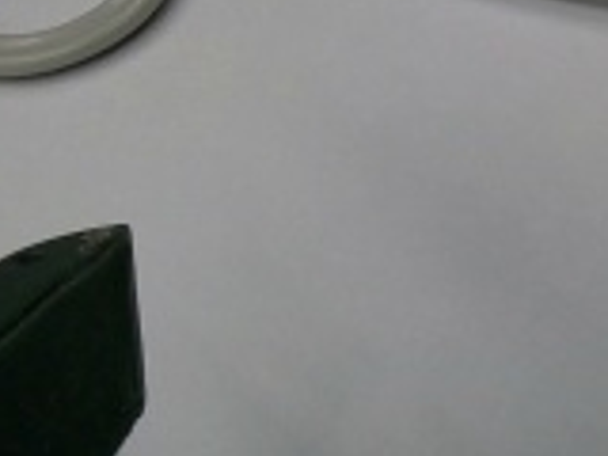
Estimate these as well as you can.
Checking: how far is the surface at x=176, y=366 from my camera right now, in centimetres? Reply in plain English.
The z-distance from the camera to the surface at x=176, y=366 is 15.6 cm.
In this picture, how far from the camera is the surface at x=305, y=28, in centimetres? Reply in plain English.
Looking through the camera, the surface at x=305, y=28 is about 20.2 cm away.
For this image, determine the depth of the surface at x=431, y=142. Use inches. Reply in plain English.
The z-distance from the camera to the surface at x=431, y=142 is 6.9 in.
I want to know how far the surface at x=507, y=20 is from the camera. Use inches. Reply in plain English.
Seen from the camera, the surface at x=507, y=20 lies at a depth of 7.6 in.
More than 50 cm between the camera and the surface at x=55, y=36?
no
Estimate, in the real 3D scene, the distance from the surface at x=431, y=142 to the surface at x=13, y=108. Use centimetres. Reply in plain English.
The segment joining the surface at x=431, y=142 and the surface at x=13, y=108 has a length of 9.8 cm.
